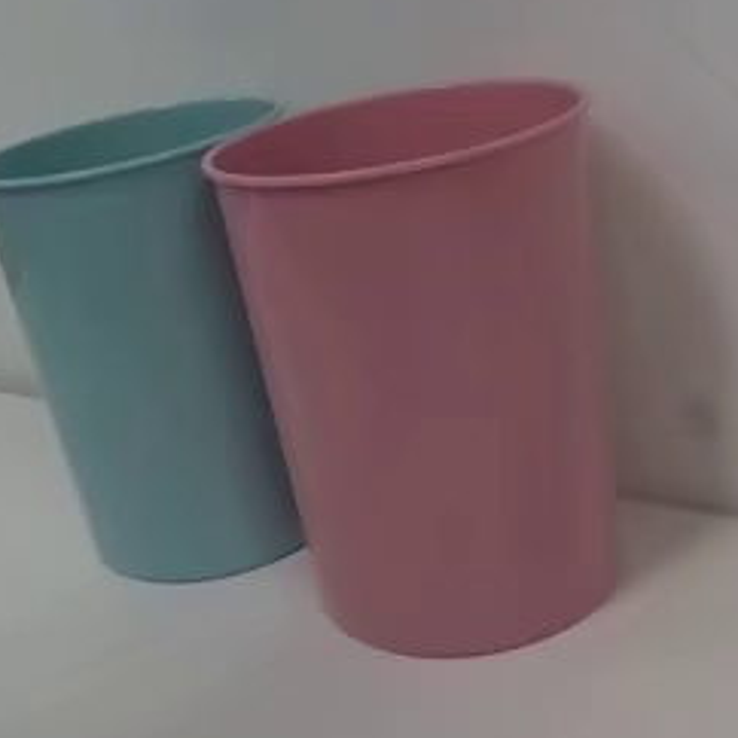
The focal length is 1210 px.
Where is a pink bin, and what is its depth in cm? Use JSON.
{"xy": [425, 327], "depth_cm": 46.6}
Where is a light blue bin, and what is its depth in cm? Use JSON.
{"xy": [120, 272], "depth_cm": 55.7}
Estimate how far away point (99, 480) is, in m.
0.623
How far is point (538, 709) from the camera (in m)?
0.489
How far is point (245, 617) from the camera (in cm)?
59.2
